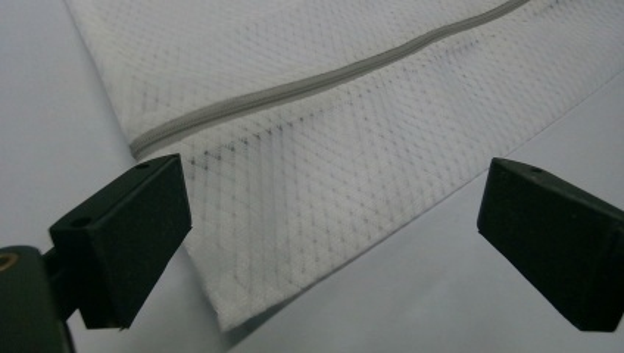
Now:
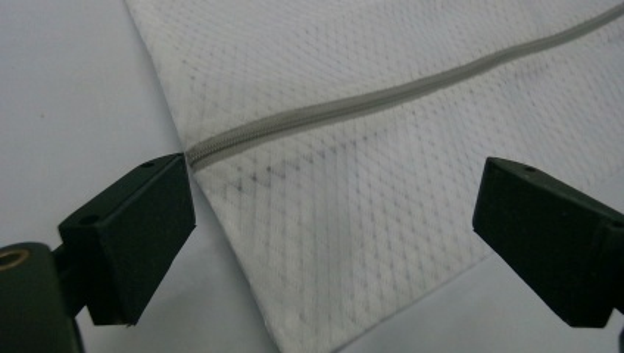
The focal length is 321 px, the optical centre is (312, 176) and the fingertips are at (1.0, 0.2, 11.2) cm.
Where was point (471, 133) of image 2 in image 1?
[404, 106]
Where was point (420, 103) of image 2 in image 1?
[355, 84]
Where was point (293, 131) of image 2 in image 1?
[230, 118]
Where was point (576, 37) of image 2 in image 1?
[504, 13]
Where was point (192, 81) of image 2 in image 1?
[134, 81]
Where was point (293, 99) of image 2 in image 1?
[231, 89]
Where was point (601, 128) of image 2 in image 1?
[526, 93]
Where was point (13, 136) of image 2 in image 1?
out of view
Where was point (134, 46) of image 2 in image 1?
[80, 54]
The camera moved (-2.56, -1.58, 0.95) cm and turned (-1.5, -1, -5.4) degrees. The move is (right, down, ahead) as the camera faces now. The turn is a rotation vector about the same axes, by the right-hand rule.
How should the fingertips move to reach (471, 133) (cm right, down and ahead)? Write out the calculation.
Match in image 1: (404, 106)
Lens distortion: small
Without the rotation = (404, 106) rotated by (1.5, 1, 5.4) degrees = (417, 106)
Shift in x = 417 − 471 = -54 px
Pixels from centre = 417 − 312 = 105 px
Depth = (focal length × move right − pixels from centre × move ahead) ÷ shift = (321 × (-2.56) − 105 × 0.95) ÷ (-54) = (-821.76 − 99.75) ÷ (-54) = -921.51 ÷ (-54) = 17.1 cm
Right of the camera ≈ 8.6 cm
Down from the camera ≈ -2.4 cm
Offset = (right, down, depth) − fingertips = (8.6, -2.4, 17.1) − (1.0, 0.2, 11.2) = (7.6, -2.6, 5.9) cm
If I closed now, would that point be between the fingertips? no
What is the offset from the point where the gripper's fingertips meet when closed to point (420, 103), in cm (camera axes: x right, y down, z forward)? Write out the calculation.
Match in image 1: (355, 84)
Lens distortion: small
Without the rotation = (355, 84) rotated by (1.5, 1, 5.4) degrees = (370, 79)
Shift in x = 370 − 420 = -50 px
Pixels from centre = 370 − 312 = 58 px
Depth = (focal length × move right − pixels from centre × move ahead) ÷ shift = (321 × (-2.56) − 58 × 0.95) ÷ (-50) = (-821.76 − 55.1) ÷ (-50) = -876.86 ÷ (-50) = 17.5 cm
Right of the camera = (x − centre x) × depth ÷ focal length = (420 − 312) × 17.5 ÷ 321 = 5.9 cm
Down from the camera = (y − centre y) × depth ÷ focal length = (103 − 176) × 17.5 ÷ 321 = -4.0 cm
Offset = (right, down, depth) − fingertips = (5.9, -4.0, 17.5) − (1.0, 0.2, 11.2) = (4.9, -4.2, 6.3) cm
If I closed now, would that point be between the fingertips? no
